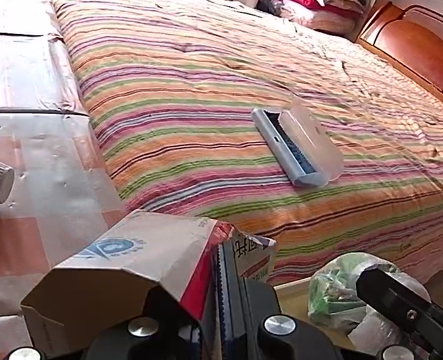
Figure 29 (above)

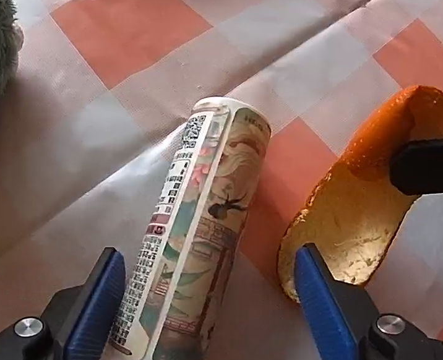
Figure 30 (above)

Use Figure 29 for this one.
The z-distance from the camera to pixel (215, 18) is 1090 millimeters.
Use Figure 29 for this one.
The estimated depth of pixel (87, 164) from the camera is 347 millimeters.
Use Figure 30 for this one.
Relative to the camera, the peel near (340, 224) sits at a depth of 116 millimeters.
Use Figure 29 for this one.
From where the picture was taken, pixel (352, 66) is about 1462 millimeters away.
